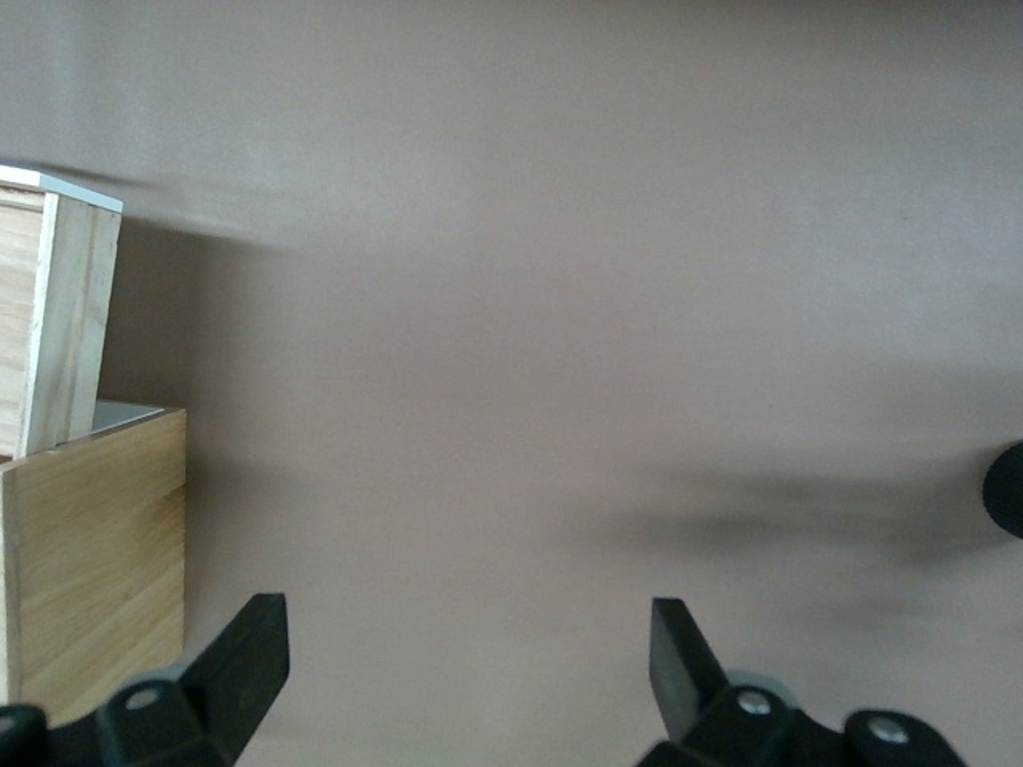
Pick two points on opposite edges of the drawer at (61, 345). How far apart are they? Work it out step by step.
True span ≈ 18.3 cm
Edges: (61, 181), (61, 443)
Apparent span = 443 − 181 = 262 px
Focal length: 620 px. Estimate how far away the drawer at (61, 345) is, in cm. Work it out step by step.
Depth = focal length × true span ÷ apparent span = 620 × 18.3 ÷ 262 = 43.3 cm
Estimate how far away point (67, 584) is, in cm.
44.4
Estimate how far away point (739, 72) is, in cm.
51.6
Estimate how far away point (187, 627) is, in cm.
62.0
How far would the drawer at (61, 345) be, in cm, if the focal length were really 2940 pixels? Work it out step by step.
Depth = focal length × true span ÷ apparent span = 2940 × 18.3 ÷ 262 = 205.4 cm
